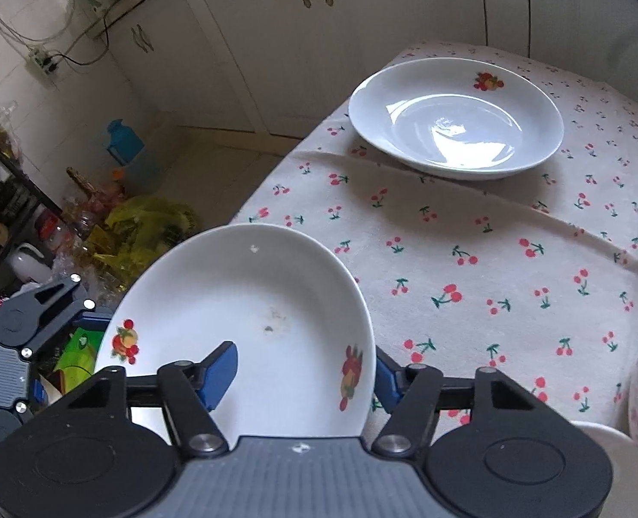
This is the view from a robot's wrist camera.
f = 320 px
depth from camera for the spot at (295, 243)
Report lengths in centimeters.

16.5 cm.

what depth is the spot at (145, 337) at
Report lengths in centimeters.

19.4 cm.

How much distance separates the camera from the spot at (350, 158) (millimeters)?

250 mm.

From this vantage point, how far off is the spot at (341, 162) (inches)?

10.0 in.

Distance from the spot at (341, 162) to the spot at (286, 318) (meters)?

0.146 m.

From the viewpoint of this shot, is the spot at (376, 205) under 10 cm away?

No.

